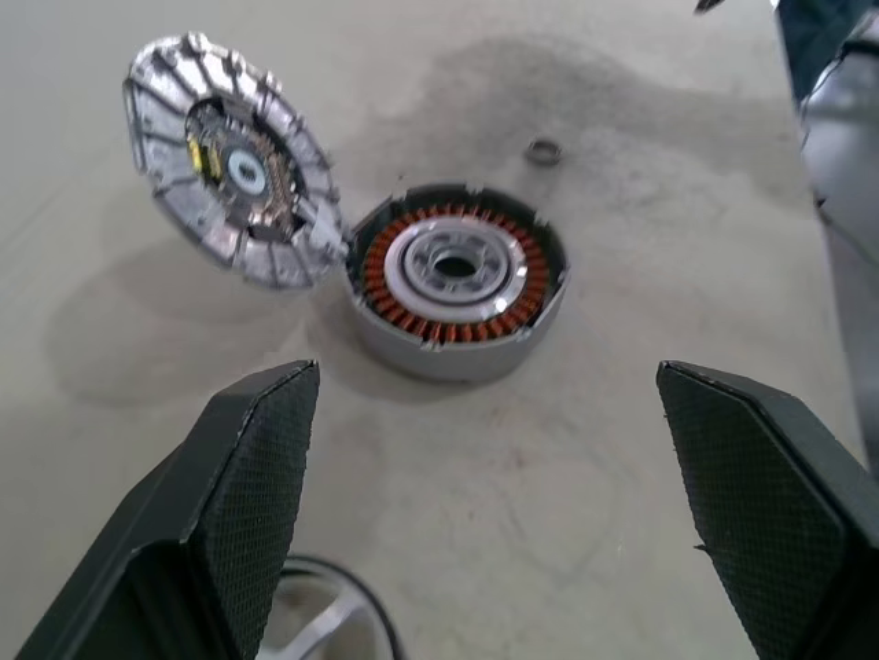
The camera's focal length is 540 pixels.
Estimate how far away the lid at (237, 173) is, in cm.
17.1
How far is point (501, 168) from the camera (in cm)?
29.5
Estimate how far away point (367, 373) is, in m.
0.214
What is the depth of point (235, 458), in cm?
6.8
